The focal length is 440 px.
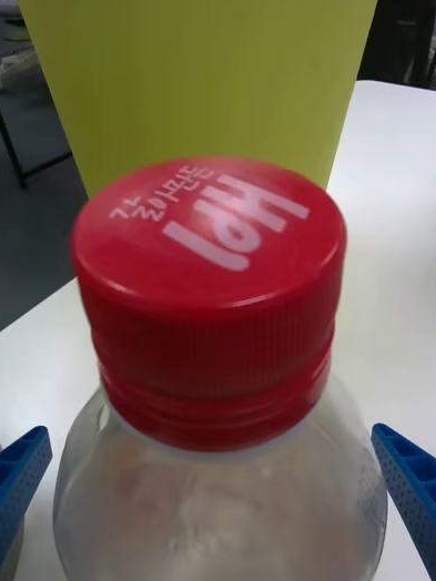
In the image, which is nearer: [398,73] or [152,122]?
[152,122]

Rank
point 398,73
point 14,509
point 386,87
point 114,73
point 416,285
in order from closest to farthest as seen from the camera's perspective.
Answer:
1. point 14,509
2. point 114,73
3. point 416,285
4. point 386,87
5. point 398,73

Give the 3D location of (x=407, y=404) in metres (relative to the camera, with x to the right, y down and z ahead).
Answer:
(0.121, 0.073, 0.275)

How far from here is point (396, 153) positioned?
1.783 feet

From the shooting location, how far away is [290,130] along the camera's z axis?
22.4 cm

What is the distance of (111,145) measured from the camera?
0.235m

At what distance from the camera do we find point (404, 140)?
0.570 meters

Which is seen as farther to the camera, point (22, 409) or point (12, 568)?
point (22, 409)

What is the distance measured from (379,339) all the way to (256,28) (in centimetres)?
22.1

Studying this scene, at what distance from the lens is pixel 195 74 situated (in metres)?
0.194

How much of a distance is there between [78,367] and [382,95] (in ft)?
2.092

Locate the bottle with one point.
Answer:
[216, 489]

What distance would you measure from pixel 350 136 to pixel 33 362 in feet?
1.588

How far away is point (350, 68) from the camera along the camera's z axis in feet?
0.741

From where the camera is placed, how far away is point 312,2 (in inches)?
7.20

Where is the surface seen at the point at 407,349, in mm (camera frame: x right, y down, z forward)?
(135, 42, 308)

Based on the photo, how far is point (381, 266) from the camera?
14.93 inches

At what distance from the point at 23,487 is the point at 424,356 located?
271mm
